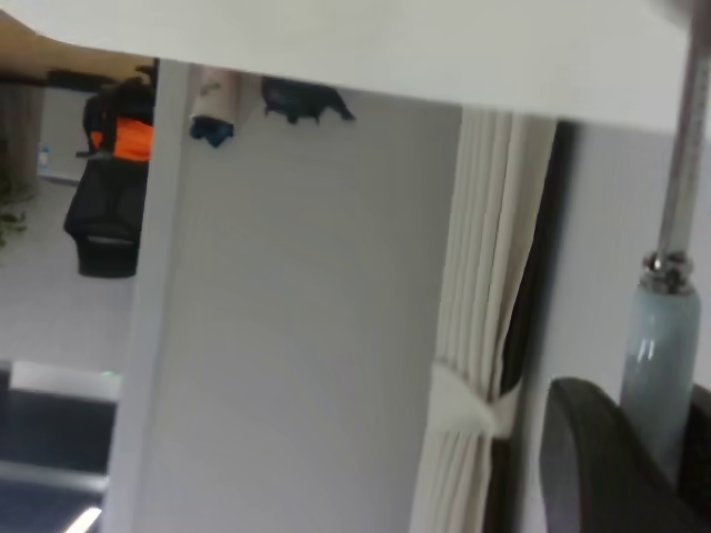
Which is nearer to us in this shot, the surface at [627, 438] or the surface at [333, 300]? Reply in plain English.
Pretty sure it's the surface at [627, 438].
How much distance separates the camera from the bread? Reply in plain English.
I'd need a view that shows the bread, and this one doesn't.
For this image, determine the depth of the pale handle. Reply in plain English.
111 mm from the camera.
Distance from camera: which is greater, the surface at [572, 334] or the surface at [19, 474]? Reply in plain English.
The surface at [19, 474], by depth.
